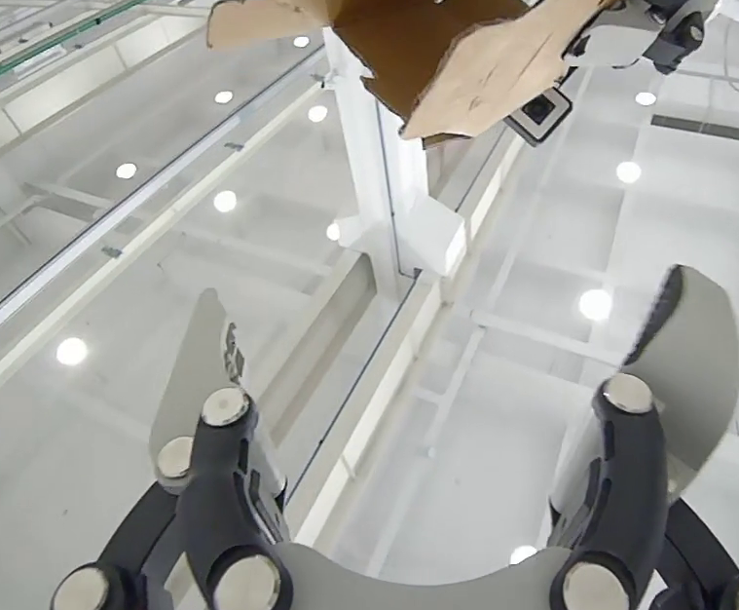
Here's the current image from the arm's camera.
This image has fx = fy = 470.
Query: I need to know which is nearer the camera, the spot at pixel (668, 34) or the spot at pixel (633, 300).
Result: spot at pixel (668, 34)
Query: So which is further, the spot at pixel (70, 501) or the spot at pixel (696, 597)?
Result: spot at pixel (70, 501)
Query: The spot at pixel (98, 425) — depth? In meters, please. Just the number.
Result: 3.80
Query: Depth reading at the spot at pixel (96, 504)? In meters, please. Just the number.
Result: 3.56
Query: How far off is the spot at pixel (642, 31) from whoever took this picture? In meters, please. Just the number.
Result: 0.18
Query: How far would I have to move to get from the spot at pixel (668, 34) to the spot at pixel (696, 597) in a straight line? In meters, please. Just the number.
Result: 0.23
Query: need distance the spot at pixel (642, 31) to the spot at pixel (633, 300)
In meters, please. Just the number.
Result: 4.03
